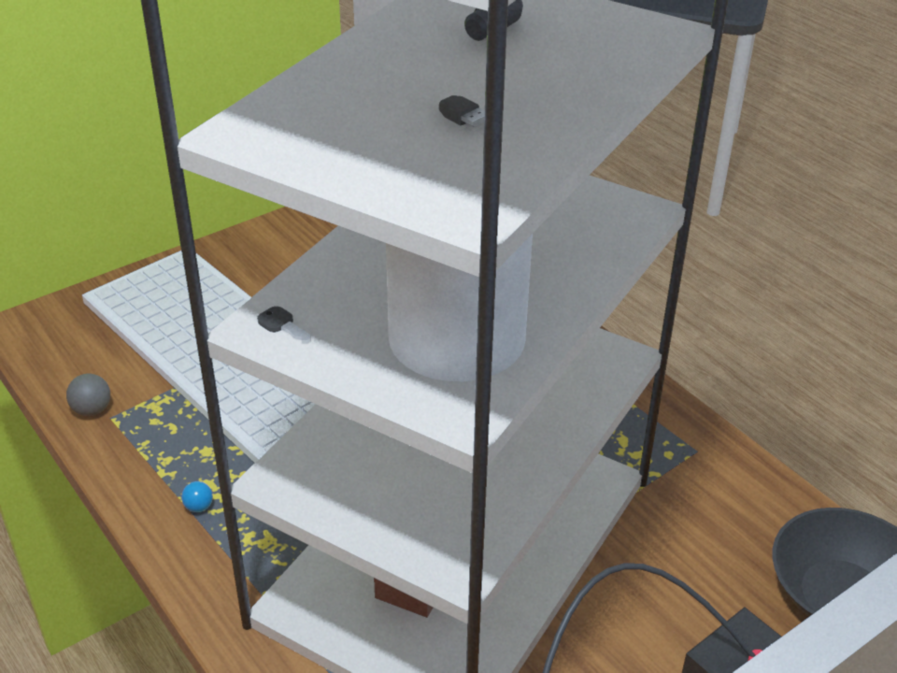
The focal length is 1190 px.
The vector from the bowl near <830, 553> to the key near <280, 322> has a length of fifty-two centimetres.
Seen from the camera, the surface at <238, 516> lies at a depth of one hundred two centimetres.
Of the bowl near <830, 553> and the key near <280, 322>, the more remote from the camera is the bowl.
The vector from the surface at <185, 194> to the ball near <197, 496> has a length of forty centimetres.
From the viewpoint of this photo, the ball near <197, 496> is one hundred one centimetres away.
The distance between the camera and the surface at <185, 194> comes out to sixty-eight centimetres.
